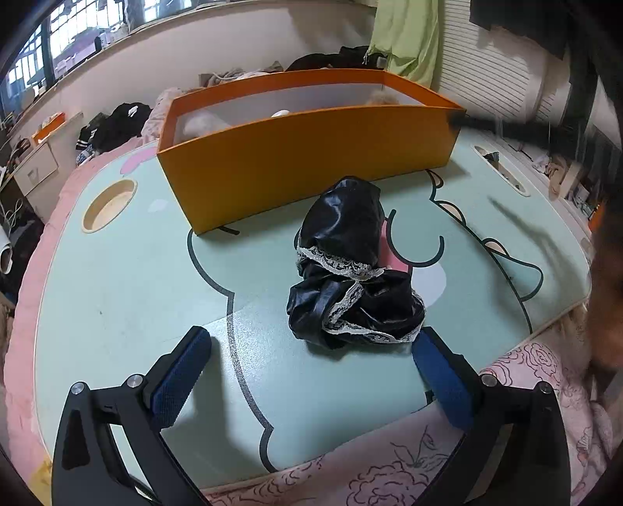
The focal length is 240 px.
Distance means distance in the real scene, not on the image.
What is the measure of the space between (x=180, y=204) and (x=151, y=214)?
7.4 centimetres

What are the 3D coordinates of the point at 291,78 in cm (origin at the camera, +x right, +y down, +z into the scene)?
(-2.4, -21.2, 20.4)

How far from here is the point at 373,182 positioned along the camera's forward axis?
0.20 metres

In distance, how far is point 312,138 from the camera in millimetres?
143

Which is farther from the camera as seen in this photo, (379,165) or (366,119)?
(379,165)

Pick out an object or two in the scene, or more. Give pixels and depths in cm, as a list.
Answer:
- orange box (308, 155): 15.5 cm
- pale green cartoon-print table (129, 280): 14.4 cm

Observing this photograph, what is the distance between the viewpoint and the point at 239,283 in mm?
145

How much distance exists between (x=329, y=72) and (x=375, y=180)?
0.15m

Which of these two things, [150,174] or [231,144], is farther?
[150,174]

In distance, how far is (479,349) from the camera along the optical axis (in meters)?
0.12

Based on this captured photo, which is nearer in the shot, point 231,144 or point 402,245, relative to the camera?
point 231,144

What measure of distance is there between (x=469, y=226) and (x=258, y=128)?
18.1cm

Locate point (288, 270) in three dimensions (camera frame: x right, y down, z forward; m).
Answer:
(-0.015, 0.001, 0.150)

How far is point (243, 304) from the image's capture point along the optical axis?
137 mm

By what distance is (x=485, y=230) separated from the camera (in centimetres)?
17.0

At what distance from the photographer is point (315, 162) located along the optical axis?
0.532 feet

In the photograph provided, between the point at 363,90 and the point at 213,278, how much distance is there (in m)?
0.27

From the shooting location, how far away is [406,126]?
0.16m
